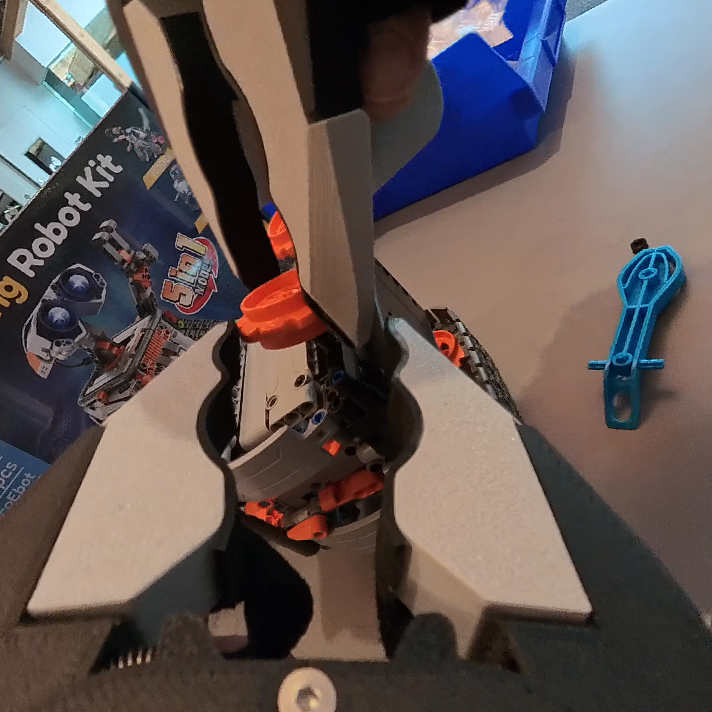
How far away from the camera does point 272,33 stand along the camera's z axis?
9.4 cm

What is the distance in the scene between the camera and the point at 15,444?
0.969ft

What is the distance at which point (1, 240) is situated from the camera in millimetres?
290

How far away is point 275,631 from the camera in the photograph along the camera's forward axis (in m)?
0.109

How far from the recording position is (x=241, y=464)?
0.168 meters

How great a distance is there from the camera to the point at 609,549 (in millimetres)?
72

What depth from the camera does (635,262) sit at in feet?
0.828

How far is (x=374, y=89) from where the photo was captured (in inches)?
4.27

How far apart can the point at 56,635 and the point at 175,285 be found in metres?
0.329

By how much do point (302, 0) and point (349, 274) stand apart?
57 millimetres

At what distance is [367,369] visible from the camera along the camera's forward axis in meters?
0.160

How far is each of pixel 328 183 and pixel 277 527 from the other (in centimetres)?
15.8

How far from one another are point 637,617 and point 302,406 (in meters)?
0.123

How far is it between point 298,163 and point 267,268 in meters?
0.062

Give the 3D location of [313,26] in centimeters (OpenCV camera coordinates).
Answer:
(-0.8, -6.0, 8.8)

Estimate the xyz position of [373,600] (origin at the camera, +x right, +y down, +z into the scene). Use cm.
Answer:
(0.7, 12.3, 23.2)

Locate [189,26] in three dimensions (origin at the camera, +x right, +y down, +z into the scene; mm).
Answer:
(-45, -87, 124)
